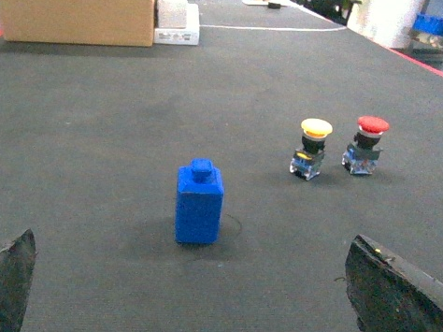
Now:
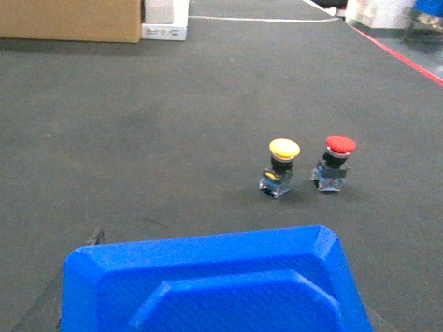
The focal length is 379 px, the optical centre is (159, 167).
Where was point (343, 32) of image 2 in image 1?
[353, 39]
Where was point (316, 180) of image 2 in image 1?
[347, 164]
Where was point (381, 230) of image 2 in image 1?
[420, 209]
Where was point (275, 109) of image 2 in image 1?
[294, 103]
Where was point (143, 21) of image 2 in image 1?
[156, 25]
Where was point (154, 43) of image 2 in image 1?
[167, 47]
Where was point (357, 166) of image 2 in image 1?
[386, 153]
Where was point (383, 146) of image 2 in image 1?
[409, 135]
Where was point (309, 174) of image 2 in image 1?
[339, 159]
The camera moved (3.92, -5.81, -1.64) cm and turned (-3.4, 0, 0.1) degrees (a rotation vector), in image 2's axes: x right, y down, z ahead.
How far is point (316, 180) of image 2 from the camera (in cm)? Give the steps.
In image 1: (347, 164)
Lens distortion: small
Corrected for the turn = (347, 164) rotated by (3.4, 0, -0.1) degrees = (347, 141)
Disparity in y = 141 - 180 = -39 px
Pixels from centre = 141 - 167 = -26 px
Depth = (focal length * move down - pixels from centre * move ahead) / disparity = (379 * (-5.81) - (-26) * (-1.64)) / (-39) = (-2201.99 - 42.64) / (-39) = -2244.63 / (-39) = 57.6 cm
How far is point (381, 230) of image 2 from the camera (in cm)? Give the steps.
In image 1: (420, 209)
Lens distortion: small
Corrected for the turn = (420, 209) rotated by (3.4, 0, -0.1) degrees = (419, 186)
Disparity in y = 186 - 230 = -44 px
Pixels from centre = 186 - 167 = 19 px
Depth = (focal length * move down - pixels from centre * move ahead) / disparity = (379 * (-5.81) - 19 * (-1.64)) / (-44) = (-2201.99 - (-31.16)) / (-44) = -2170.83 / (-44) = 49.3 cm
